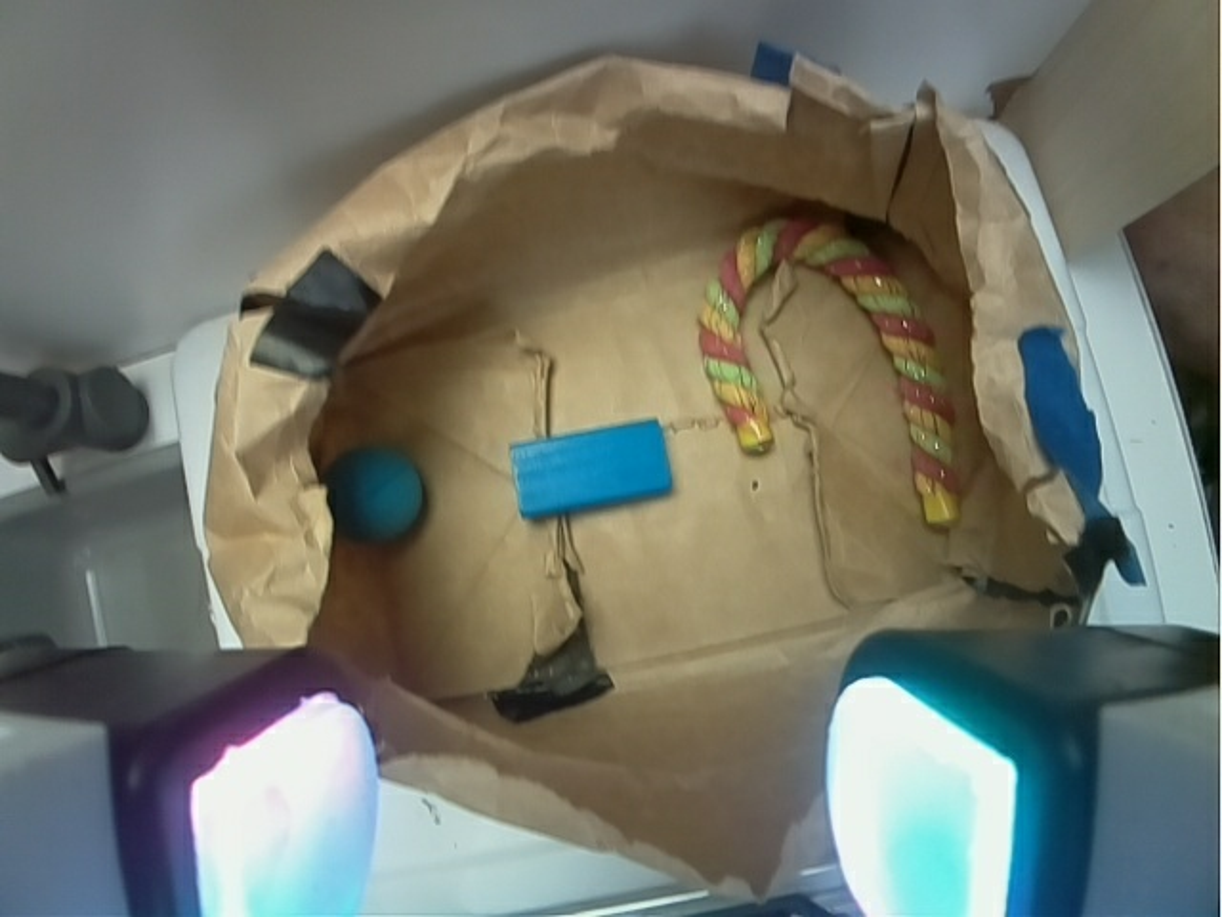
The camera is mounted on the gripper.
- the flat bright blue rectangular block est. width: 0.032 meters
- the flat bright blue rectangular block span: 0.064 meters
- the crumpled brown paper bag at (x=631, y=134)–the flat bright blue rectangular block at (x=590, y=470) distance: 0.123 meters
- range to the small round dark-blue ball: 0.254 meters
